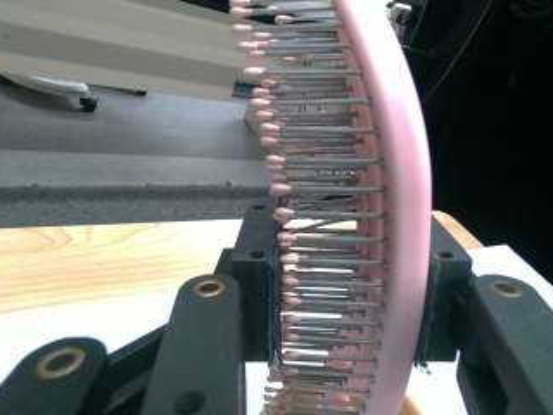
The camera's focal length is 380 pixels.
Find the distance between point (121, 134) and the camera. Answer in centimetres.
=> 159.1
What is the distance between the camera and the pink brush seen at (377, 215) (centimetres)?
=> 7.7
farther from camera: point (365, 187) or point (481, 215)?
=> point (481, 215)
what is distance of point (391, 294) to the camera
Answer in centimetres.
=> 7.7
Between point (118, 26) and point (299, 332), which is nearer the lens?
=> point (299, 332)
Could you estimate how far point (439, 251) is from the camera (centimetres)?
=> 8.0
